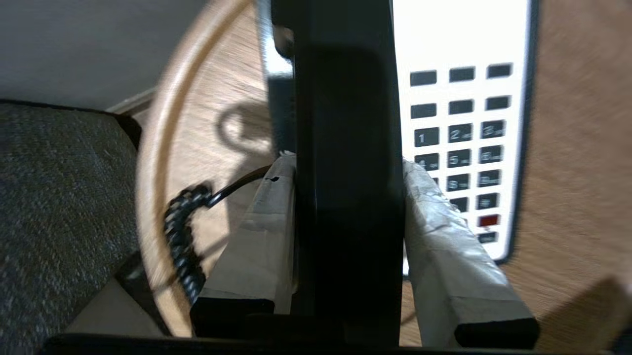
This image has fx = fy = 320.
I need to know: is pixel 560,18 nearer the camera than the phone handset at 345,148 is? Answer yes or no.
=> no
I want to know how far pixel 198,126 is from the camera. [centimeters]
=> roughly 22.4 centimeters
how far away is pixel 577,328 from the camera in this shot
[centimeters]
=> roughly 28.5 centimeters
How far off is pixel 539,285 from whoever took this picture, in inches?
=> roughly 10.9 inches
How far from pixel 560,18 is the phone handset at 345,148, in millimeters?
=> roughly 252 millimeters
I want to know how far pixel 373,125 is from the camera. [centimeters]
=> roughly 9.8 centimeters
